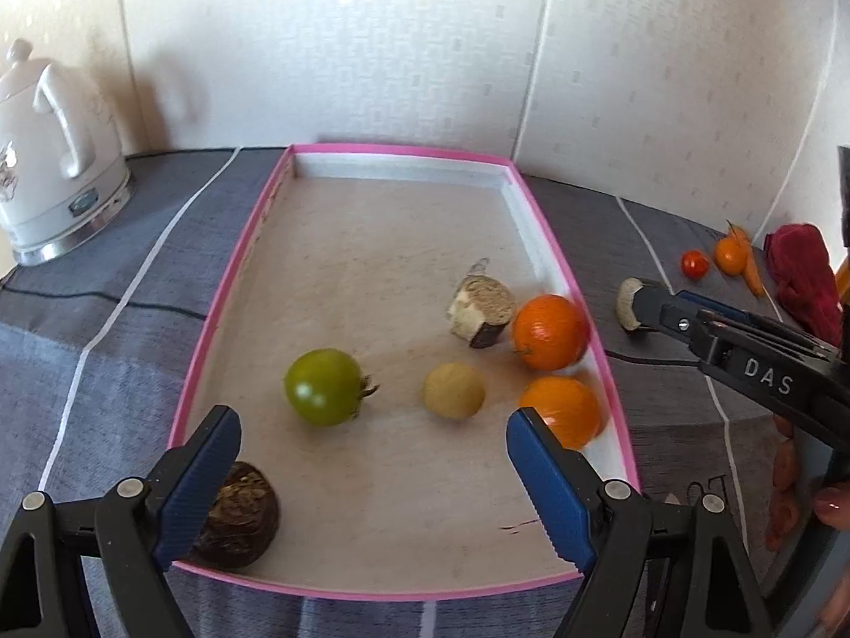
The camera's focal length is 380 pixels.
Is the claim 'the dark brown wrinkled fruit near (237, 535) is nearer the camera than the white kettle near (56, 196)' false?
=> no
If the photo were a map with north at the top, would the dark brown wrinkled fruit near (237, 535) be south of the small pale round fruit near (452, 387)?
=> yes
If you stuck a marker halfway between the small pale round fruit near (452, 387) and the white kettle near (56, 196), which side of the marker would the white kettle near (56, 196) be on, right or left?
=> left
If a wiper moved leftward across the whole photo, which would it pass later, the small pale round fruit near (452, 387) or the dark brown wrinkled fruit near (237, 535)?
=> the dark brown wrinkled fruit
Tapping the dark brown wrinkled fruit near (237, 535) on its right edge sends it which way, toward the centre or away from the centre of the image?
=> away from the centre
